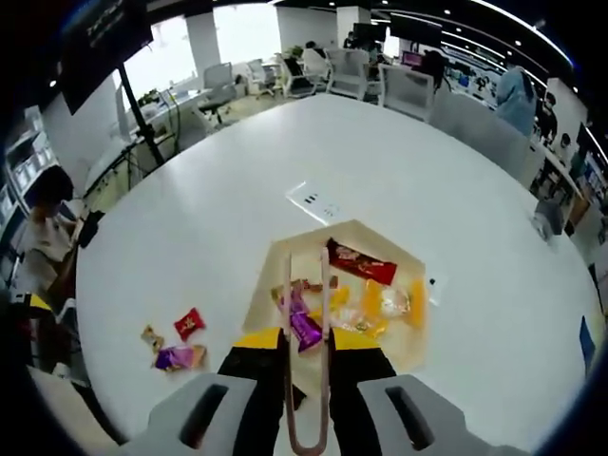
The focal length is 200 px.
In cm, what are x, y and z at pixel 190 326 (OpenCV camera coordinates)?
(-14.7, 11.5, 20.2)

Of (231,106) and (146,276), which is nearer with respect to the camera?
(146,276)

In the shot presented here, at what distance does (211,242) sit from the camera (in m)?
0.294

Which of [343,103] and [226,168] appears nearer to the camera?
[226,168]

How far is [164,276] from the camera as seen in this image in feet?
0.846

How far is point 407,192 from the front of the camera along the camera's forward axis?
338 millimetres

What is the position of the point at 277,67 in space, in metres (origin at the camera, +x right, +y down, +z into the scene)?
(-0.627, -3.527, 3.140)

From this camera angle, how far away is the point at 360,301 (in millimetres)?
219

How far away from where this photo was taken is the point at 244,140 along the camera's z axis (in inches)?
19.84

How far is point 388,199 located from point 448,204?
133 mm

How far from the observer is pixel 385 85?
120.1 centimetres

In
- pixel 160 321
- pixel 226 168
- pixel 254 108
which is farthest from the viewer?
pixel 254 108

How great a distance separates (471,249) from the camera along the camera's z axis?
25.5cm

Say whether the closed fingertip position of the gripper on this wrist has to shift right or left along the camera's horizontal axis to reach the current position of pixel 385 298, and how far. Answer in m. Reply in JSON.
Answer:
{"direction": "right", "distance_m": 0.074}

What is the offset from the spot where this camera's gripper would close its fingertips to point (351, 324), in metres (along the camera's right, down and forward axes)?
(0.031, 0.031, 0.047)

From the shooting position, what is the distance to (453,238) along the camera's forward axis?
270 millimetres

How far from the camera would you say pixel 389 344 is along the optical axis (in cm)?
18.7

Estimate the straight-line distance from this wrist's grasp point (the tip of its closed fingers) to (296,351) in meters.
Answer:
0.100

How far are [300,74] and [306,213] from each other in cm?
224.0

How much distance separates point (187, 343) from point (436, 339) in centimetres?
31.5

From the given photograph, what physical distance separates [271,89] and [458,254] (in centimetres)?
452.6

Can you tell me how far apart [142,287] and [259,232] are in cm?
23.1

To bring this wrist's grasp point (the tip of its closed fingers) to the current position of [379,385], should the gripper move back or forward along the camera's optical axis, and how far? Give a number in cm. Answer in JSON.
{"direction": "back", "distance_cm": 7.7}

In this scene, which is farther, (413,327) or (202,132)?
(202,132)

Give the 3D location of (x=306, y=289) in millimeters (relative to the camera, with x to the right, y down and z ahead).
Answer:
(-1, 66, 234)

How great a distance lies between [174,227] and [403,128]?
67.1 centimetres

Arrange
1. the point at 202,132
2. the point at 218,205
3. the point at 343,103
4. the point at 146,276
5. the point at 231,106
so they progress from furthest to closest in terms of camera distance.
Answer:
the point at 231,106, the point at 202,132, the point at 343,103, the point at 218,205, the point at 146,276
